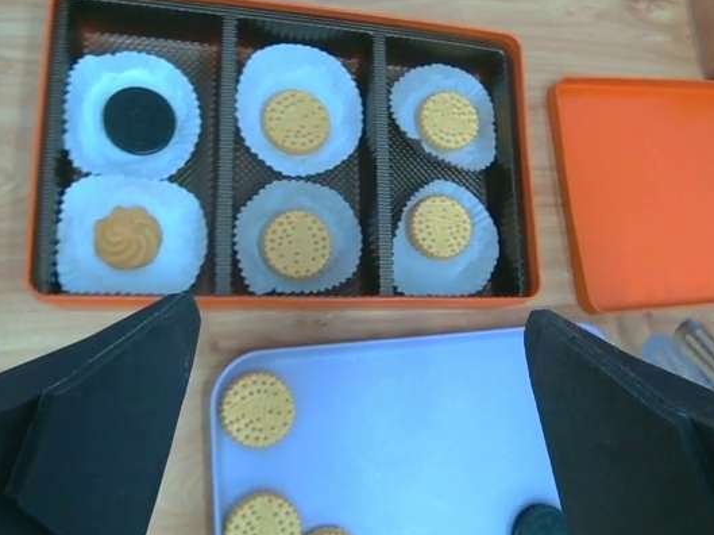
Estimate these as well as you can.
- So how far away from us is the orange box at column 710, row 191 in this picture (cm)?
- 53 cm.
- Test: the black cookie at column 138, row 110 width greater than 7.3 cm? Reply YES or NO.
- NO.
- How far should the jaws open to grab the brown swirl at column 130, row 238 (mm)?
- 40 mm.
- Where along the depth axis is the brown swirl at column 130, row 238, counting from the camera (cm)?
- 37 cm.
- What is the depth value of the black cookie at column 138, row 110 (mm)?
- 387 mm.
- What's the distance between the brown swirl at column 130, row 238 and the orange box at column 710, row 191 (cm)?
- 49 cm.
